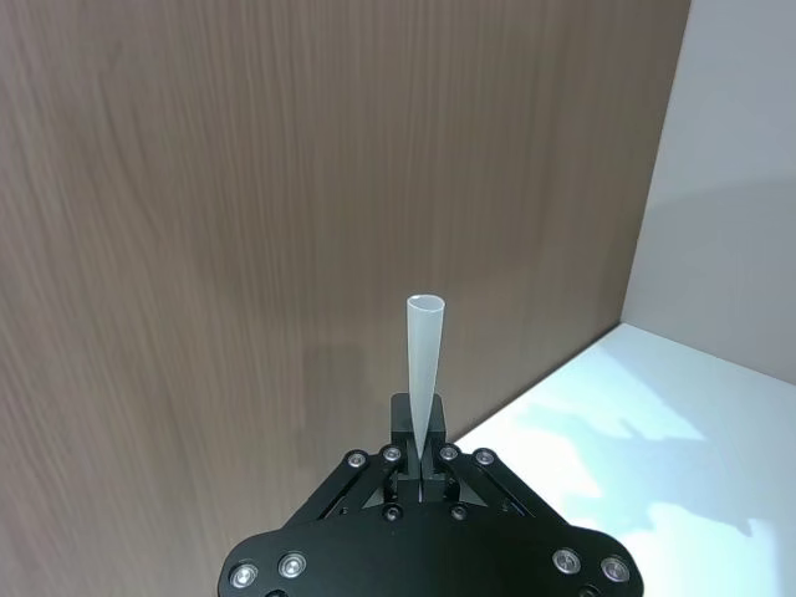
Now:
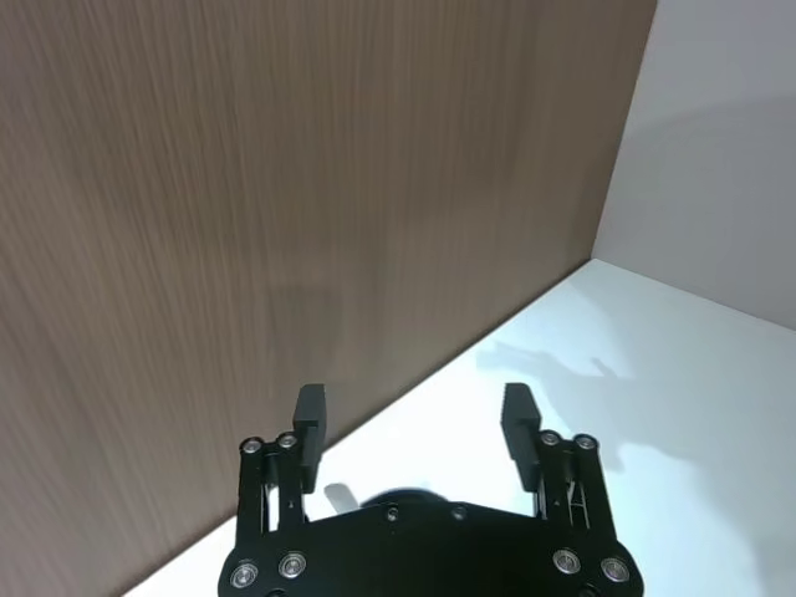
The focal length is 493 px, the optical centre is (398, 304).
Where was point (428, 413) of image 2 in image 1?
hidden
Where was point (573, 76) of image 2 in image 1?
[595, 163]
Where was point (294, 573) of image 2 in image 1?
on the gripper
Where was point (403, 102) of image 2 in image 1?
[446, 194]
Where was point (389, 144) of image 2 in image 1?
[434, 229]
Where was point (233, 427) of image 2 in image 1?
[294, 470]
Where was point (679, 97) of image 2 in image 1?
[697, 177]
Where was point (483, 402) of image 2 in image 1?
[516, 458]
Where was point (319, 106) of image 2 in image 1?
[378, 202]
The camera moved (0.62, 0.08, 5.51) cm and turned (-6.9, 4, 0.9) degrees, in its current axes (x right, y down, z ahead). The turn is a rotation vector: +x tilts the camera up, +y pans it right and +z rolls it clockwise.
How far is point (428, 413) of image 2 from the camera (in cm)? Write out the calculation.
In image 1: hidden, so can't triangulate
Depth by eye ~ 48.2 cm
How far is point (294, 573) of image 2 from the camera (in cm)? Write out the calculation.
In image 1: it moves with the camera, so can't triangulate
Depth by eye ~ 9.5 cm
